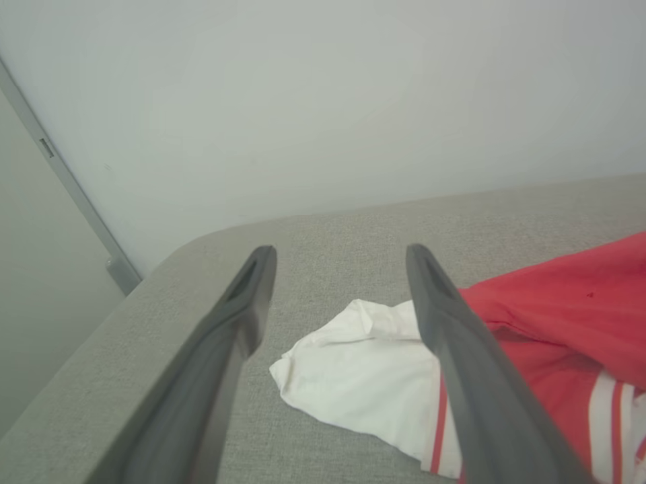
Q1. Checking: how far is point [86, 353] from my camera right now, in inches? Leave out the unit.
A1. 13.7

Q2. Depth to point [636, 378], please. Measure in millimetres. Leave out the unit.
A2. 144

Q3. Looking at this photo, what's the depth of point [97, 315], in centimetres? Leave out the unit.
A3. 76.0

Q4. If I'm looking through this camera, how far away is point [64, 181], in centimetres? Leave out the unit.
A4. 69.6

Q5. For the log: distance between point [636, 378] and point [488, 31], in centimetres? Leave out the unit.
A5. 46.3

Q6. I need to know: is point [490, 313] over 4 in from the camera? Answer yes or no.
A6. yes

